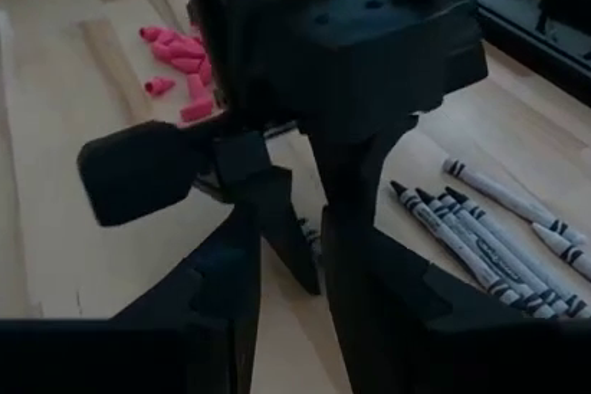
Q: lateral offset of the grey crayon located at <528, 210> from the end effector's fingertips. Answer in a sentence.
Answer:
The side-to-side move that centers the gripper on the grey crayon located at <528, 210> is 14.2 centimetres right.
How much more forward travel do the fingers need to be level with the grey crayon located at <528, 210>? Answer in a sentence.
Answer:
The remaining forward travel before the fingers are even with the grey crayon located at <528, 210> is 13.3 centimetres.
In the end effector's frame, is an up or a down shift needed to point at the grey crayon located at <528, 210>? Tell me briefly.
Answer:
The gripper should go down.
